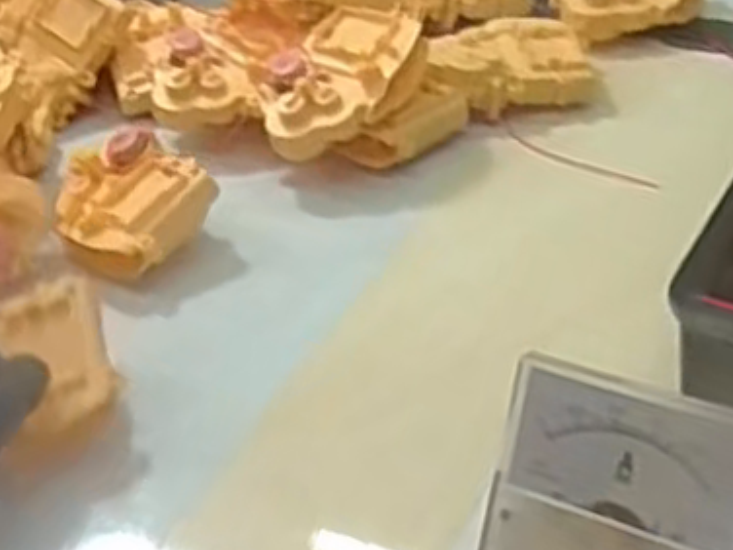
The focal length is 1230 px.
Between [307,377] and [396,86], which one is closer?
[307,377]

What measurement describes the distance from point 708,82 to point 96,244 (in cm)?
36.1

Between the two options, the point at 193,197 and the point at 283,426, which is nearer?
the point at 283,426

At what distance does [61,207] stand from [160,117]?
99 mm

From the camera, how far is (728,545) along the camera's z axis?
0.314 meters

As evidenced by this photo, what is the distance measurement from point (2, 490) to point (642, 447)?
26.8 cm

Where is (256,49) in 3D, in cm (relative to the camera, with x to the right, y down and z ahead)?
(-6.3, -12.9, 69.9)

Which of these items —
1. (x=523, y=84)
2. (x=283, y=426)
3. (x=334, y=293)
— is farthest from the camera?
(x=523, y=84)

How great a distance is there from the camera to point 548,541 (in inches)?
13.13

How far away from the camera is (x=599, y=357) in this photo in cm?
55.6

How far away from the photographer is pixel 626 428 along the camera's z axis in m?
0.325

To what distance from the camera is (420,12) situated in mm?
776

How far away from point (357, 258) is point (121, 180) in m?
0.127

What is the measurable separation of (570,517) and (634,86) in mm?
445

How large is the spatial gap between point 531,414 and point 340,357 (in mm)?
228

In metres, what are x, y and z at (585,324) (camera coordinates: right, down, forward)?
(0.099, 0.022, 0.568)

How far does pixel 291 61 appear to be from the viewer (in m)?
0.667

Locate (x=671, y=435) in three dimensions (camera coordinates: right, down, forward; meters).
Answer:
(0.077, 0.040, 0.321)

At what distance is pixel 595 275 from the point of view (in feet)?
1.945

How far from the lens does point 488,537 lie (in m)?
0.336

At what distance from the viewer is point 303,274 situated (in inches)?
24.21

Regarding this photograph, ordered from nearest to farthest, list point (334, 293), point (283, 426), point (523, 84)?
point (283, 426) < point (334, 293) < point (523, 84)

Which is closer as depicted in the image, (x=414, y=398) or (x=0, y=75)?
(x=414, y=398)
